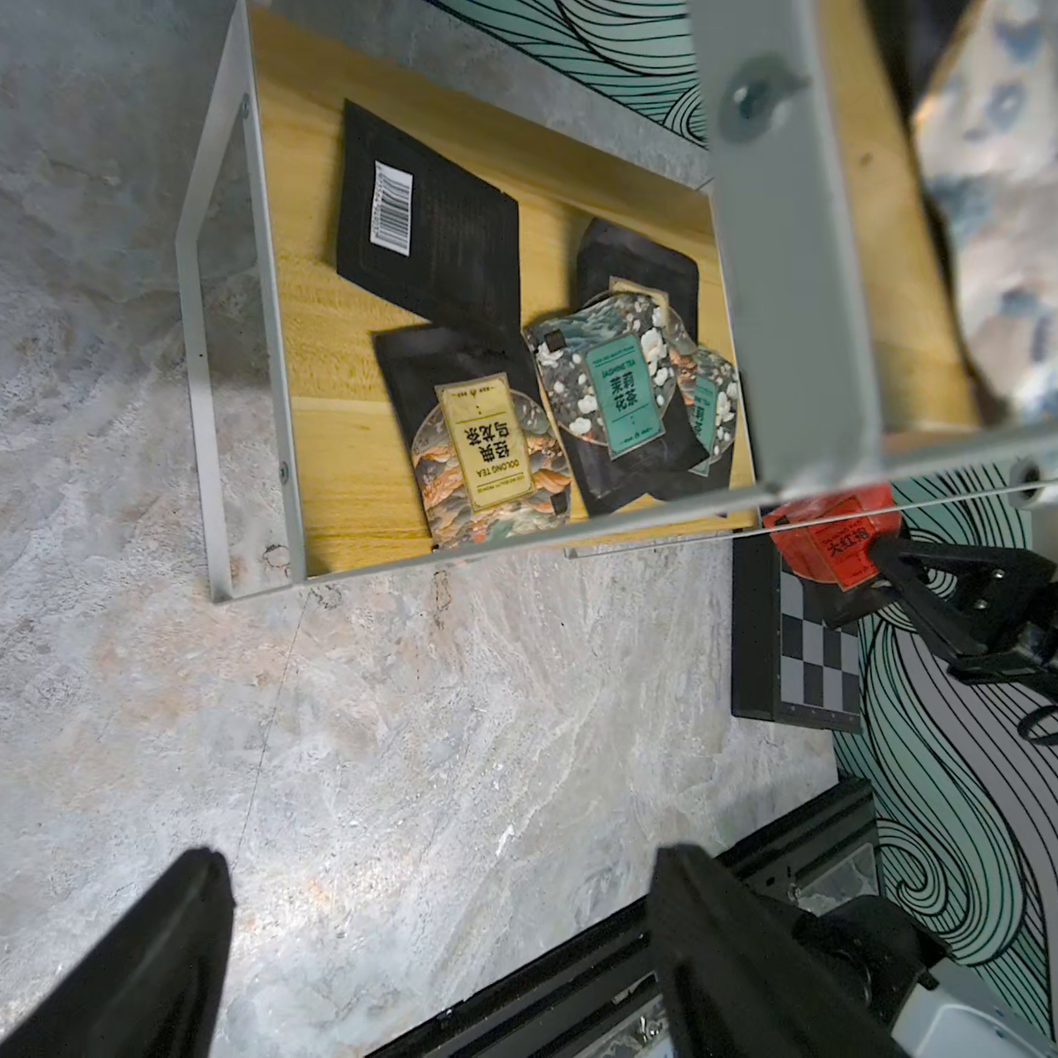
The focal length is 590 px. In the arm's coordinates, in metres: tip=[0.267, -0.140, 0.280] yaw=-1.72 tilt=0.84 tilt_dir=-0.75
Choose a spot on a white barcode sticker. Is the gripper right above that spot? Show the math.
White barcode sticker: pixel (391, 200)
Going straight down, the gripper lands at: (172, 729)
Error right in the image ≈ 0.039 m
Error up in the image ≈ 0.200 m
Image right, in the arm's axes = (cos(yaw), sin(yaw)) = (cos(-1.72), sin(-1.72)) = (-0.149, -0.989)
Image up, in the arm's axes = (-sin(yaw), cos(yaw)) = (0.989, -0.149)
Move = error right * image right + error up * image up = 0.039 * (-0.149, -0.989) + 0.200 * (0.989, -0.149) = (0.192, -0.068) m
Target = tip + move = (0.267, -0.140) + (0.192, -0.068) = (0.459, -0.208) m
Distance to move = sqrt(0.192^2 + (-0.068)^2) = 0.204 m
Lined up (within 0.02 m)? 0.204 >= 0.02, so no
